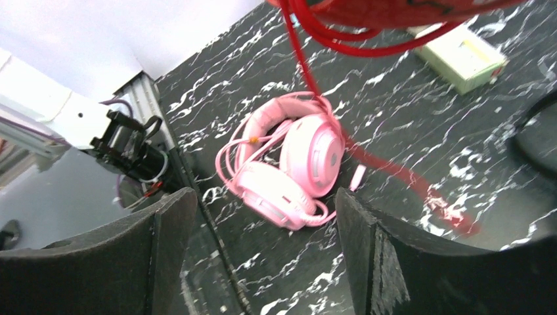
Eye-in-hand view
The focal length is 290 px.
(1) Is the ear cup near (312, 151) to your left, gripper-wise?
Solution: No.
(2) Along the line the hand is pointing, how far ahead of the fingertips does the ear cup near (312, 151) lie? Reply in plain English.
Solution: To be level with the ear cup near (312, 151), the gripper must still advance 5.3in.
